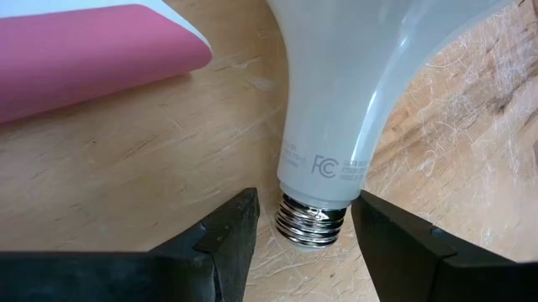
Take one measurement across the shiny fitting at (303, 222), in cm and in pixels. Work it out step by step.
Actual span ≈ 2.5 cm
Edges: (276, 216), (339, 231)
Span in pixels = √((339 − 276)² + (231 − 216)²) = 65 px
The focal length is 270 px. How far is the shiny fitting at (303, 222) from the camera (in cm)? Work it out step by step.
Depth = focal length × actual span / span in pixels = 270 × 2.5 / 65 = 10.4 cm
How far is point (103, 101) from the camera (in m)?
0.08
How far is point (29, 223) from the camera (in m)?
0.08
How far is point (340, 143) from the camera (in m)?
0.09
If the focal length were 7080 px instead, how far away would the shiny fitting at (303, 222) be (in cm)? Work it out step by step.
Depth = focal length × actual span / span in pixels = 7080 × 2.5 / 65 = 272.3 cm
